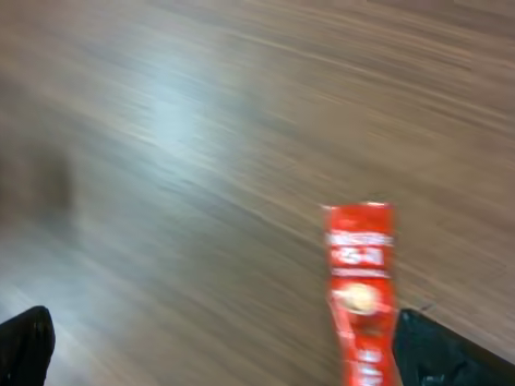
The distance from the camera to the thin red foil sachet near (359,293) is 195 millimeters.
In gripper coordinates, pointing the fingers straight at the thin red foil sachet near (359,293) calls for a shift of 75 millimeters right and 59 millimeters down.
